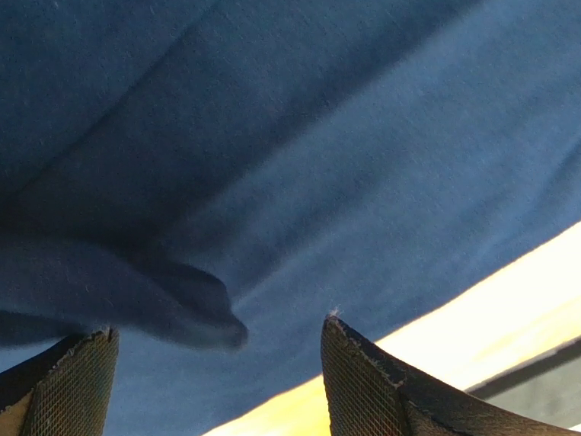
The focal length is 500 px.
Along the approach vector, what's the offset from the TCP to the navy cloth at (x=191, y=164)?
2.0 cm

